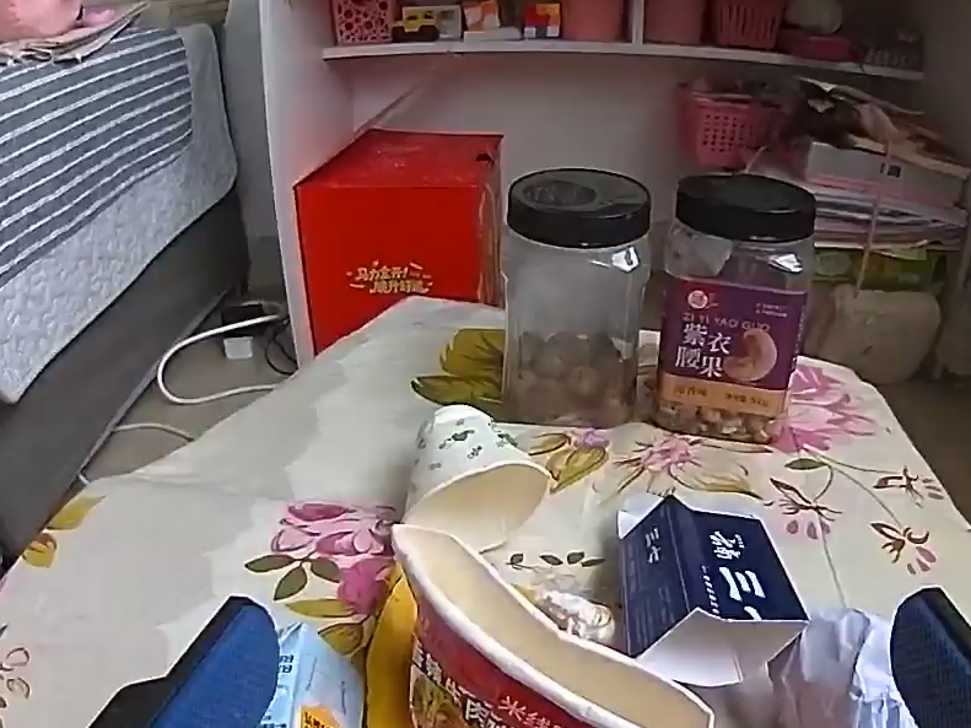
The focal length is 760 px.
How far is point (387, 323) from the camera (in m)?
0.67
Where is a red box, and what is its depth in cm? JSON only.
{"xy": [400, 215], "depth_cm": 99.9}
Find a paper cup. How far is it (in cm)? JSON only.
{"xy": [475, 487], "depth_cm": 41.0}
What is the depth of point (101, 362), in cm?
83.8
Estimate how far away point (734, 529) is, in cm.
38.7
